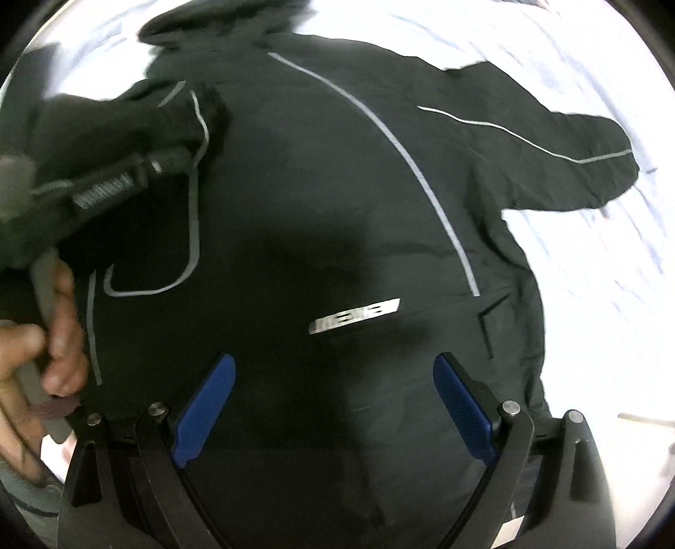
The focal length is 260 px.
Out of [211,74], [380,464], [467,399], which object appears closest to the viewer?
[467,399]

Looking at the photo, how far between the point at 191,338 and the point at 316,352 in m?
0.102

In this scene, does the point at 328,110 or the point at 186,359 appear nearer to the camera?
the point at 186,359

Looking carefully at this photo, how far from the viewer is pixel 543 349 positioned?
0.194m

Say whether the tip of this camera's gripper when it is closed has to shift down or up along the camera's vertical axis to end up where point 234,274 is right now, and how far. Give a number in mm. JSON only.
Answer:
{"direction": "up", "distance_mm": 40}

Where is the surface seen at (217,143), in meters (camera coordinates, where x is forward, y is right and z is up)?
(0.206, -0.114, 0.130)

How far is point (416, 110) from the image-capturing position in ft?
0.748

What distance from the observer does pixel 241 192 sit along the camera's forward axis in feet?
0.666

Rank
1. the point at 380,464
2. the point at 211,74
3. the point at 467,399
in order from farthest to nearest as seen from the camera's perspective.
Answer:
the point at 211,74 → the point at 380,464 → the point at 467,399

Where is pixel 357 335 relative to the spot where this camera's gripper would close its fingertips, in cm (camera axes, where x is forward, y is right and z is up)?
(6.5, 1.4, -0.6)

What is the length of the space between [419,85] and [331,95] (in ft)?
0.422

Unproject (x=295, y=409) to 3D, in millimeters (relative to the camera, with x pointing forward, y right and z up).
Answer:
(180, -32, -100)

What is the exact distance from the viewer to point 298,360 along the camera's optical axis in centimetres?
18.7

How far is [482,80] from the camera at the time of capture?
276 mm

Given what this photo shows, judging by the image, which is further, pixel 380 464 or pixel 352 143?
pixel 352 143

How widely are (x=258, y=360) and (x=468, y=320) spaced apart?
17.7 cm

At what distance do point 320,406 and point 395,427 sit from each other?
0.212ft

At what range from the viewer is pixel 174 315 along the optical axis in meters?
0.182

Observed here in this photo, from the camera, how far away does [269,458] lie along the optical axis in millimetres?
170

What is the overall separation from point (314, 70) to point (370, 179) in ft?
0.527

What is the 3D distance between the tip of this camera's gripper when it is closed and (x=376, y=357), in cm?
7.3

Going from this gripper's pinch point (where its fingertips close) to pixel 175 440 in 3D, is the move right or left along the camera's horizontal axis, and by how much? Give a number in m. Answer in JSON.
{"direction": "left", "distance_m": 0.050}

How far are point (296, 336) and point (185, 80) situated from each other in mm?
320

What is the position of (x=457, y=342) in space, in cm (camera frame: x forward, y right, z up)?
(19.9, 10.2, -5.4)

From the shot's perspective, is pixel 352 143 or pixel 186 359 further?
pixel 352 143

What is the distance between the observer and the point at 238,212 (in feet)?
0.657

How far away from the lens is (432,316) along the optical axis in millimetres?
202
